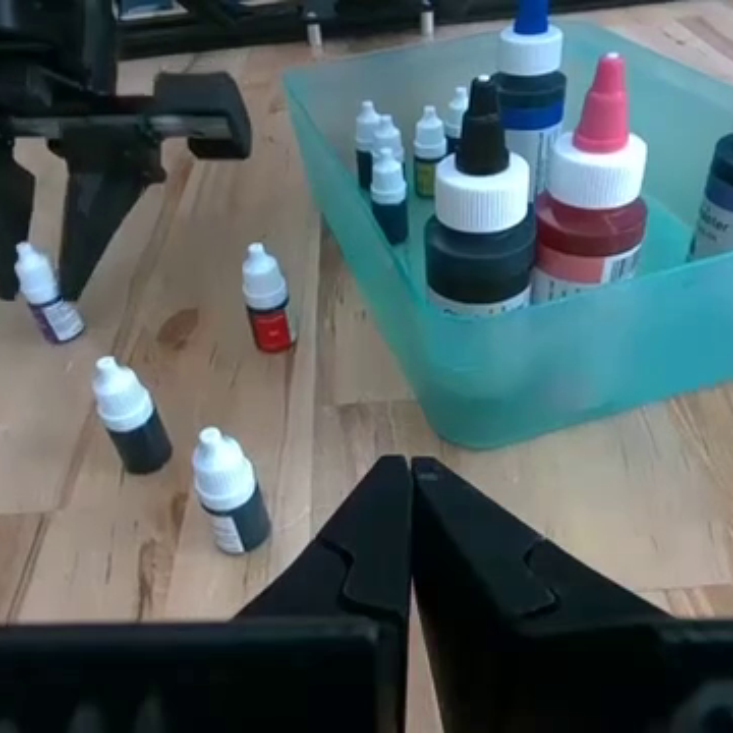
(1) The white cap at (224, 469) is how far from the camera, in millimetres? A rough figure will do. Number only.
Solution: 196
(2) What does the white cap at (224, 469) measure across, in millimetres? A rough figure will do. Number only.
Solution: 17
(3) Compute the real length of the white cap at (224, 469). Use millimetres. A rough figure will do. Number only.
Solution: 24
